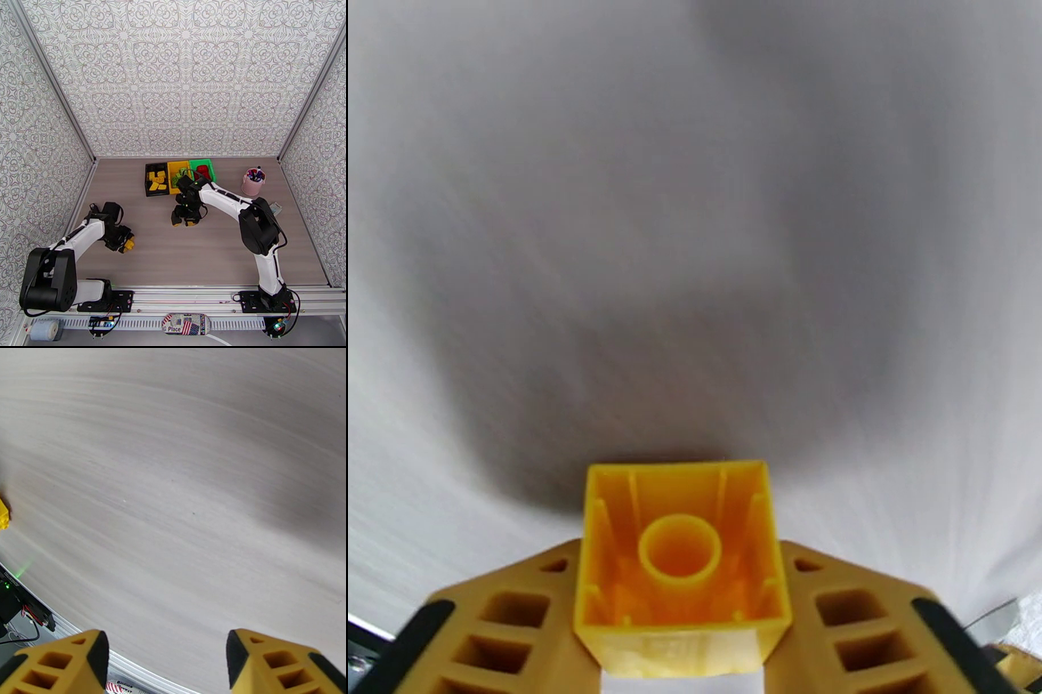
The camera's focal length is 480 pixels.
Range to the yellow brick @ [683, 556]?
8.0cm.
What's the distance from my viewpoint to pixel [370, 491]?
8.1cm.
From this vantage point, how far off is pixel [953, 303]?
8.0cm.
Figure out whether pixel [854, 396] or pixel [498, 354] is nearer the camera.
Pixel [498, 354].
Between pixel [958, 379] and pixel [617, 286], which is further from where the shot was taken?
Pixel [958, 379].
